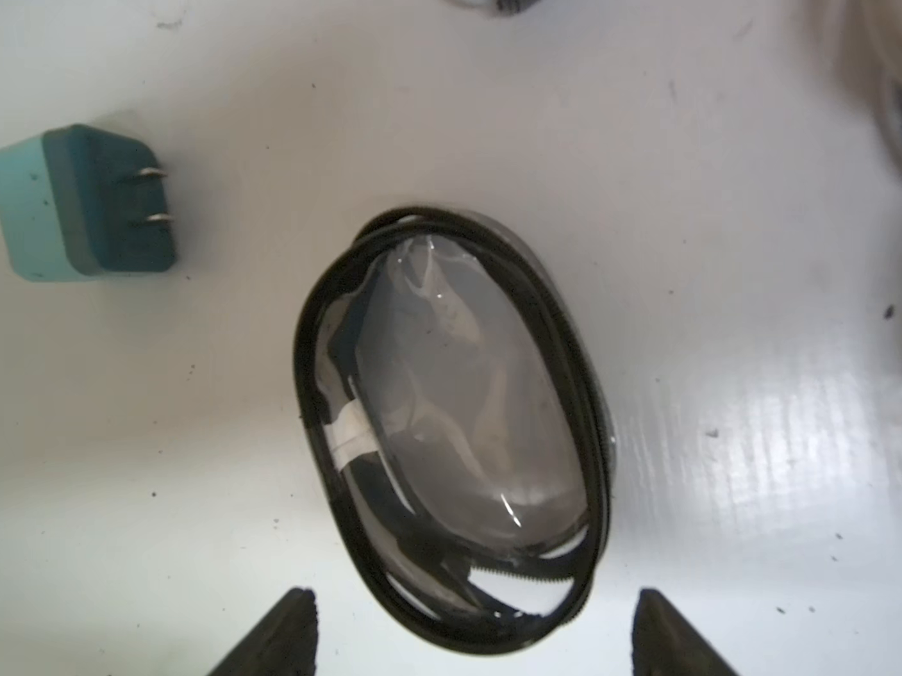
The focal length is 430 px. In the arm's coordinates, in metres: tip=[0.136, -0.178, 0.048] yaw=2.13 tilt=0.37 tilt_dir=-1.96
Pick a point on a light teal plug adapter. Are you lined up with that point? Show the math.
Light teal plug adapter: at (84, 218)
Spot straight below the gripper: (502, 519)
Gap right in the image ≈ -0.123 m
Gap up in the image ≈ 0.086 m
Image right, in the arm's axes = (cos(yaw), sin(yaw)) = (cos(2.13), sin(2.13)) = (-0.531, 0.848)
Image up, in the arm's axes = (-sin(yaw), cos(yaw)) = (-0.848, -0.531)
Move = gap right × image right + gap up × image up = -0.123 × (-0.531, 0.848) + 0.086 × (-0.848, -0.531) = (-0.008, -0.150) m
Goal = tip + move = (0.136, -0.178) + (-0.008, -0.150) = (0.128, -0.328) m
Length of the move = √((-0.008)² + (-0.150)²) = 0.150 m
Lined up (within 0.02 m)? 0.150 ≥ 0.02, so no
